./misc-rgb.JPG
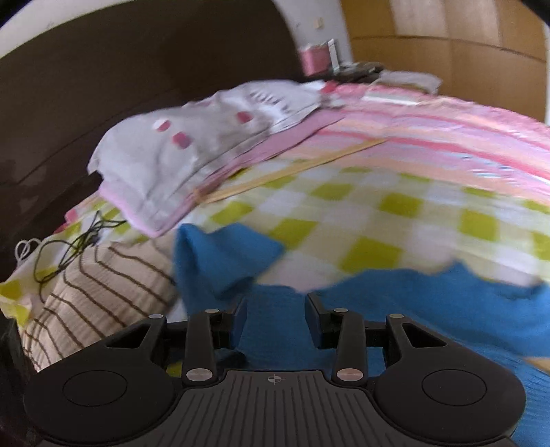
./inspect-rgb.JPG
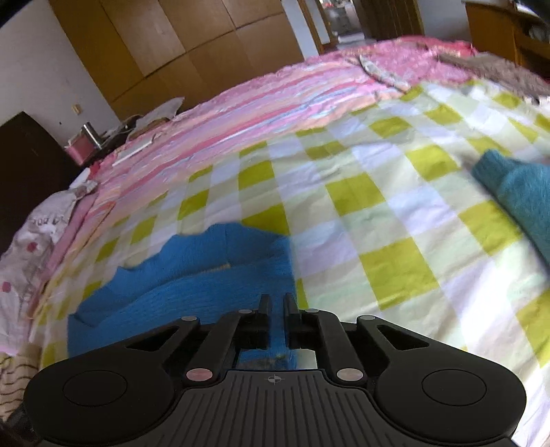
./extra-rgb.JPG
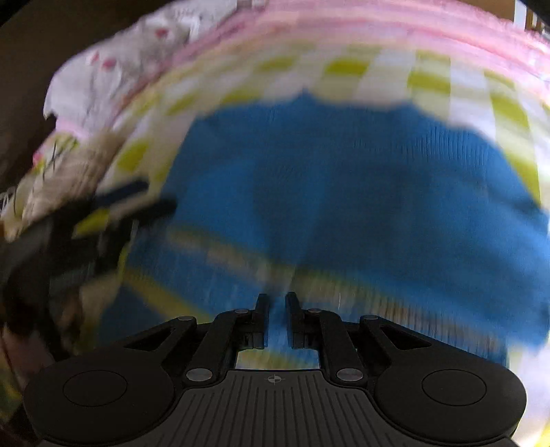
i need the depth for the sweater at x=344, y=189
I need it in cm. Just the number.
19.7
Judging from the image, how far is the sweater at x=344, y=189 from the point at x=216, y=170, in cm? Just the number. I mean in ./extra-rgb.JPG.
12.5
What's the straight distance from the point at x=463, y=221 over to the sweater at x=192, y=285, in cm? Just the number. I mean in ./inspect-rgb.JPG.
28.2
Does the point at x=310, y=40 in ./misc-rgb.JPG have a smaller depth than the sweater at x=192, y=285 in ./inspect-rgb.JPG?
No
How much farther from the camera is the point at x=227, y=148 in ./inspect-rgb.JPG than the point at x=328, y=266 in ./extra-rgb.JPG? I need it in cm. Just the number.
33.5
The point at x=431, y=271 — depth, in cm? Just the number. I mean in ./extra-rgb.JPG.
15.1
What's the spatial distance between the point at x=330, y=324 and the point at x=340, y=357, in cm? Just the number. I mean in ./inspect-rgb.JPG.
2.1
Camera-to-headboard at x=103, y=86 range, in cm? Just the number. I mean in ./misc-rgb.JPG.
54.2
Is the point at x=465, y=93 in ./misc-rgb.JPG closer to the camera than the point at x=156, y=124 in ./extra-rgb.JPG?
No
